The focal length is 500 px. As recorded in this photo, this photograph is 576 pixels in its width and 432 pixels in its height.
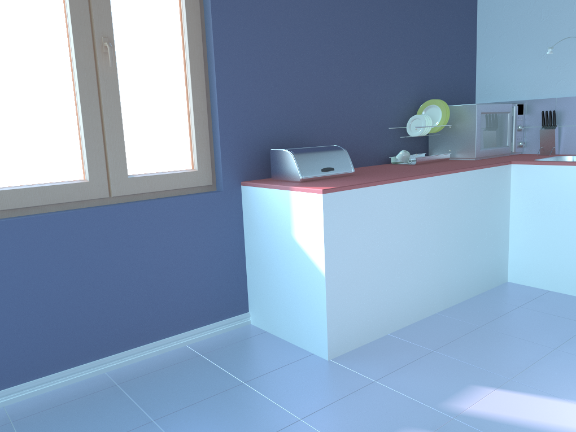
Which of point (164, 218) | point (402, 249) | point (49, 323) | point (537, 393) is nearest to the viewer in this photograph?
point (537, 393)

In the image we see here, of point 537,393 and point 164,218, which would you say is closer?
point 537,393

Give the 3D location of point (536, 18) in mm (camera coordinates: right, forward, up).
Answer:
(1657, 3335, 1313)

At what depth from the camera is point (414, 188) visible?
2.43m

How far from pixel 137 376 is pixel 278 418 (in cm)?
70

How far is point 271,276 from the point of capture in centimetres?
242

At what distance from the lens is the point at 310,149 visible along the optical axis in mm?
2468

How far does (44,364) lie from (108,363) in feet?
0.84

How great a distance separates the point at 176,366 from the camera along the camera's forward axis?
7.20 ft

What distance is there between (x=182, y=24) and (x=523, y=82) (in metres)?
2.41

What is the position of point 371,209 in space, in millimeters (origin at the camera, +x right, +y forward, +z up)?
(377, 2253, 31)

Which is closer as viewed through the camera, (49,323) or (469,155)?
(49,323)

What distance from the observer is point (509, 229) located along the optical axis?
3064 millimetres

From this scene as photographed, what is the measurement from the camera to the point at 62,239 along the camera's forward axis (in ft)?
6.59

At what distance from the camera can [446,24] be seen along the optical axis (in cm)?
343

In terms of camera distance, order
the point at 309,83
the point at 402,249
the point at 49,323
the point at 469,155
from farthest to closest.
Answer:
the point at 469,155
the point at 309,83
the point at 402,249
the point at 49,323

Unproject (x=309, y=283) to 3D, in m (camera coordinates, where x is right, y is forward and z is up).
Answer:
(0.09, 2.21, -0.30)

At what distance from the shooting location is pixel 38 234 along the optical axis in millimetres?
1949

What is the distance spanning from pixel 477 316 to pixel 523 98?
173 cm

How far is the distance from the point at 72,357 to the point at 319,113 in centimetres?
173

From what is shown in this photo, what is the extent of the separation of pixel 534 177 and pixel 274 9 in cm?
175

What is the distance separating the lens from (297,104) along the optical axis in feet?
8.82

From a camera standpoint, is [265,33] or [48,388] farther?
[265,33]
